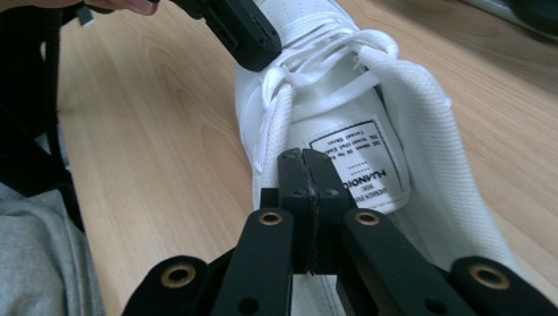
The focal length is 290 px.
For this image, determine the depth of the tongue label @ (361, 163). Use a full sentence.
The camera is separated from the tongue label @ (361, 163) by 13.3 cm.
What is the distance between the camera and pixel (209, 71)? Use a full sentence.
The photo places pixel (209, 71) at a depth of 28.0 cm.
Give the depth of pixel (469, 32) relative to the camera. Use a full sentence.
From the viewpoint of this photo, pixel (469, 32) is 22.3 cm away.
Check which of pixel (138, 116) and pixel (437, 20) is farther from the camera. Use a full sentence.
Measured from the camera, the farther of pixel (138, 116) and pixel (437, 20) is pixel (138, 116).
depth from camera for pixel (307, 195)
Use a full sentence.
Pixel (307, 195) appears at a camera distance of 7.9 cm.
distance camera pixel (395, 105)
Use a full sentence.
Pixel (395, 105) sits 10.7 cm from the camera.
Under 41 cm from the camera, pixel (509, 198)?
yes
